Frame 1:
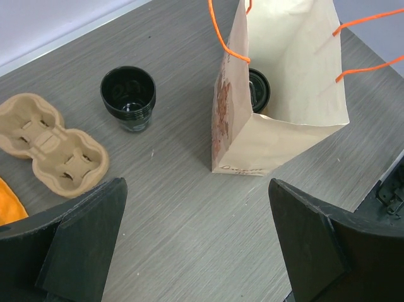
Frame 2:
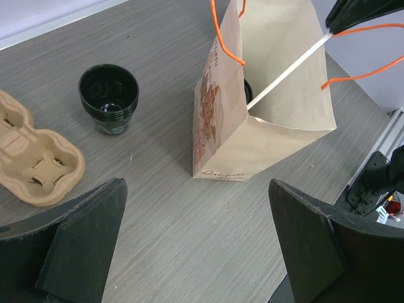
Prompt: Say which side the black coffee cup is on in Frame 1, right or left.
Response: left

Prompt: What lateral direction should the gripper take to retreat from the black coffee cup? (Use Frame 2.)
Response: right

